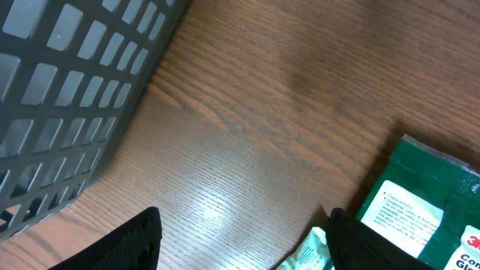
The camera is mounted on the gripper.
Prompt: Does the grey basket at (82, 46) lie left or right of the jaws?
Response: Left

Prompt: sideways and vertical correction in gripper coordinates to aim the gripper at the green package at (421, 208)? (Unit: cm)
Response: Right: 15.5 centimeters; down: 7.6 centimeters

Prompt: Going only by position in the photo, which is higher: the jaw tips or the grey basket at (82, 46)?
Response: The grey basket at (82, 46)

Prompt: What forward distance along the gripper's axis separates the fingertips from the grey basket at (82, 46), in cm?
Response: Around 9.4 centimeters

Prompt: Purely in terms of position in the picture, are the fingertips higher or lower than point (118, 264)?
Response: Higher

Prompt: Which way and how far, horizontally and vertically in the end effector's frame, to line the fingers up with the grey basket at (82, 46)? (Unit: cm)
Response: Left: 10.2 centimeters; up: 5.5 centimeters

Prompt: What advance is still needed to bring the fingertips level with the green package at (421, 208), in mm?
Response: Around 88 millimeters

